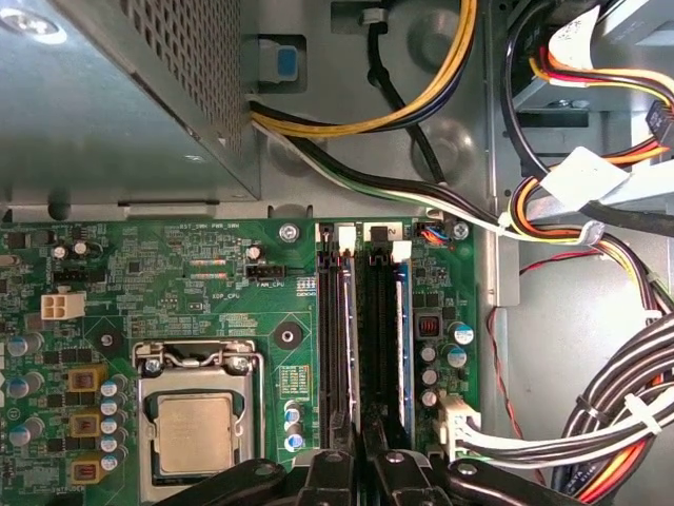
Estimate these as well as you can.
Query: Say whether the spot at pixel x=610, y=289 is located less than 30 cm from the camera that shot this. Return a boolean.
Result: true
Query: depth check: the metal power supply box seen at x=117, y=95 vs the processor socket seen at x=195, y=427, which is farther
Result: the processor socket
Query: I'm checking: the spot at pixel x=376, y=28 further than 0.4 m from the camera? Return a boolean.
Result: false
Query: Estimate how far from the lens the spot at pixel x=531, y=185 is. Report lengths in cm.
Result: 14.7 cm
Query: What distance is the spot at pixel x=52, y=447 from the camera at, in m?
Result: 0.171 m
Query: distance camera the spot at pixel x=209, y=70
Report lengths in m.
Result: 0.104 m
